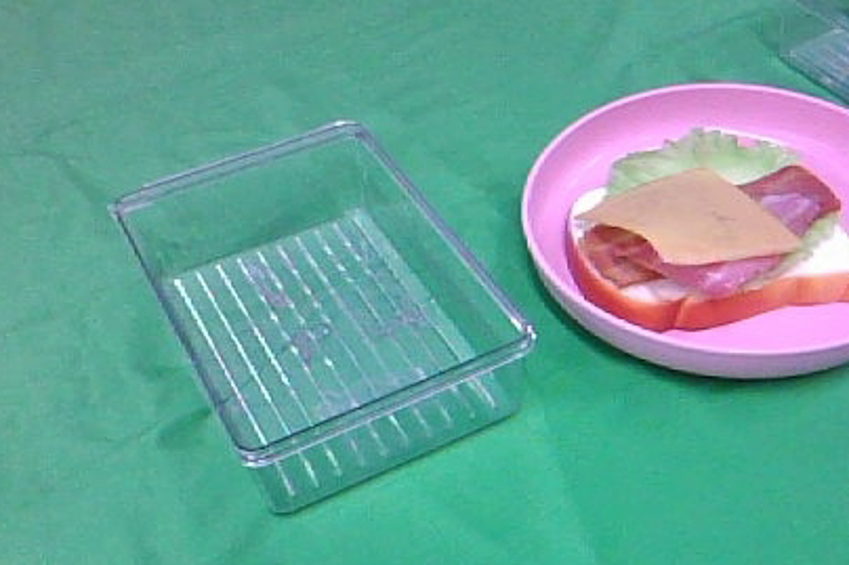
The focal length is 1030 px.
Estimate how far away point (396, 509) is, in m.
0.438
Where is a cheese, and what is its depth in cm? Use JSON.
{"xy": [696, 217], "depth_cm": 50.7}
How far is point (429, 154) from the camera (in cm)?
60.4
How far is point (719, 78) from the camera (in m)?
0.644
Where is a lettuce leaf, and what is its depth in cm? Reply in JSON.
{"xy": [715, 150], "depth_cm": 54.8}
